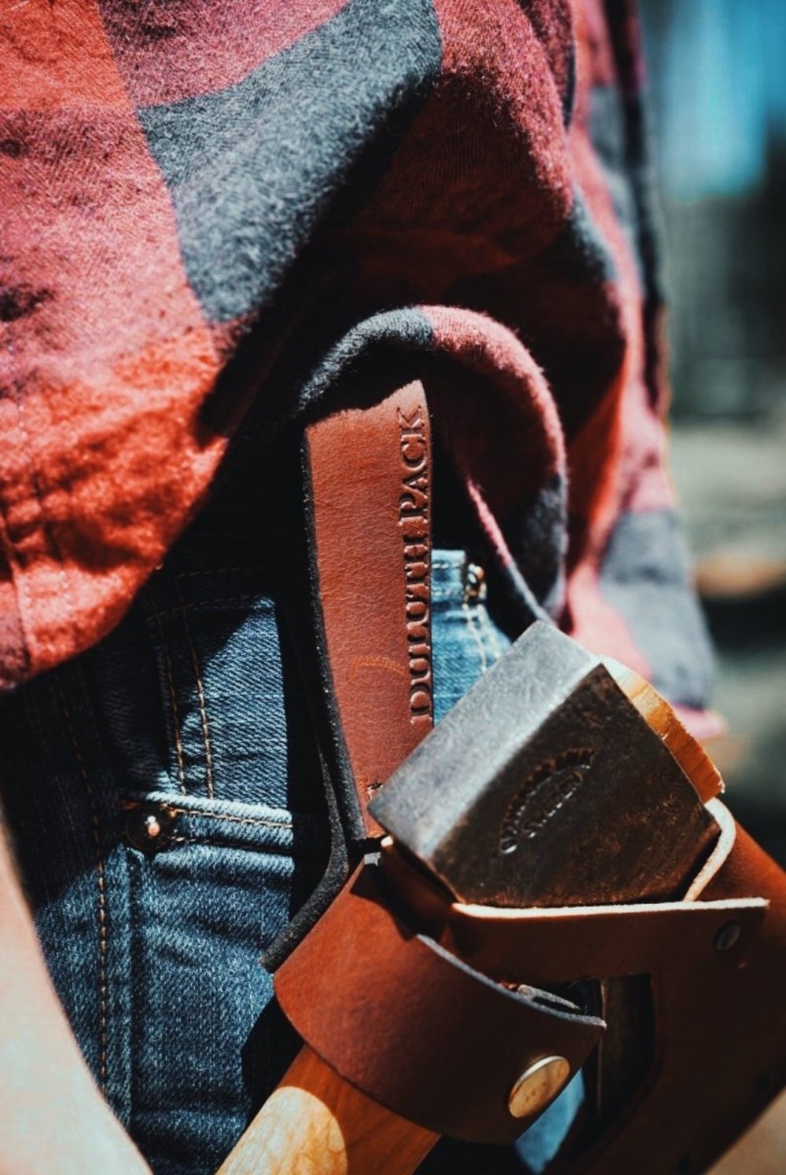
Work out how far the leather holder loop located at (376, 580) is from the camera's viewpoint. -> 41.9 cm
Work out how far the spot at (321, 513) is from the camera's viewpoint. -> 40.9 cm
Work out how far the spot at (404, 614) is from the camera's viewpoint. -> 42.3 cm
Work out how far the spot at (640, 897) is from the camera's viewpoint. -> 41.0 cm
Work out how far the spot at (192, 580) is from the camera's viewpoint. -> 41.5 cm
